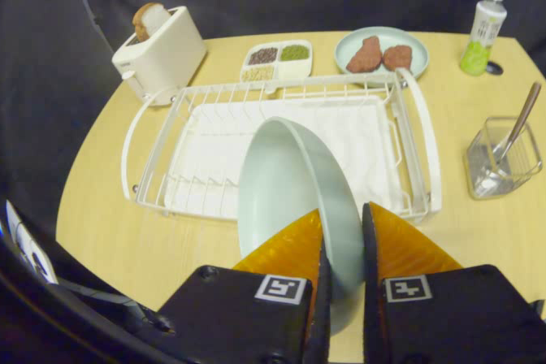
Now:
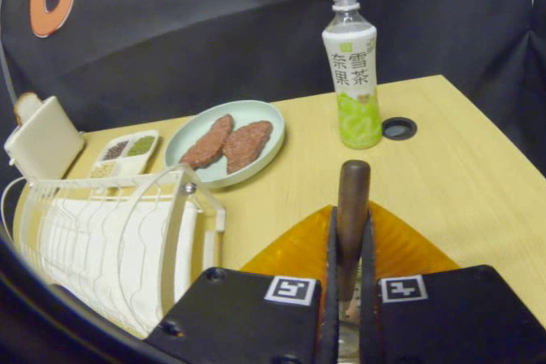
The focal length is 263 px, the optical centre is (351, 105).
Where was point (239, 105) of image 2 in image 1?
[382, 30]
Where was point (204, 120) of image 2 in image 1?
[355, 38]
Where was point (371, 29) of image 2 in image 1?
[505, 11]
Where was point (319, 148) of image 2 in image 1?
[447, 70]
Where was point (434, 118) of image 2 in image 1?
[512, 66]
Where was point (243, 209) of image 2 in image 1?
[408, 101]
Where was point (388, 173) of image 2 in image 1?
[490, 94]
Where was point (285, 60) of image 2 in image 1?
[408, 3]
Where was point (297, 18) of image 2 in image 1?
out of view
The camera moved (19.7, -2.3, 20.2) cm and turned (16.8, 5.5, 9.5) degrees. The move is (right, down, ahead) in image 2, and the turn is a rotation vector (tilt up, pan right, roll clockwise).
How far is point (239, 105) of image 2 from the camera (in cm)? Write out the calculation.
Same point in image 1: (382, 30)
Lens distortion: too large to triangulate
Depth ≈ 45.1 cm
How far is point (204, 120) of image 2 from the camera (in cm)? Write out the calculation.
Same point in image 1: (355, 38)
Lens distortion: too large to triangulate
Depth ≈ 42.2 cm
